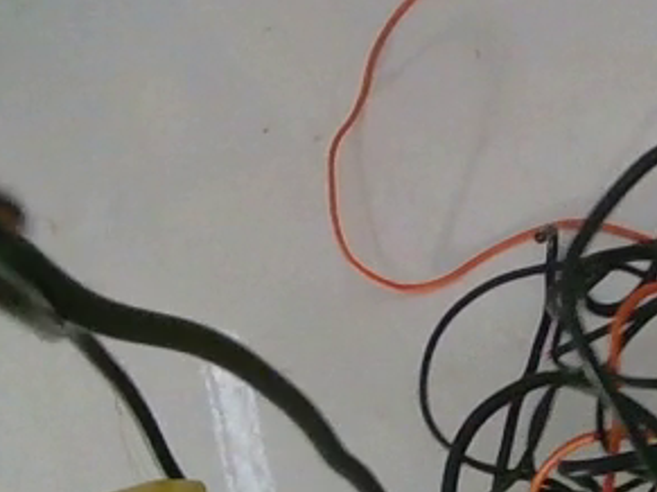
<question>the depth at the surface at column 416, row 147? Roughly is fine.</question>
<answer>Measured from the camera, the surface at column 416, row 147 is 254 millimetres away.</answer>
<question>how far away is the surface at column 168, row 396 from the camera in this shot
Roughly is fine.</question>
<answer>As far as I can tell, the surface at column 168, row 396 is 254 millimetres from the camera.</answer>
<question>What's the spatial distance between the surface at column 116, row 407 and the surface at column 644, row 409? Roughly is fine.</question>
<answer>The Euclidean distance from the surface at column 116, row 407 to the surface at column 644, row 409 measures 145 millimetres.</answer>
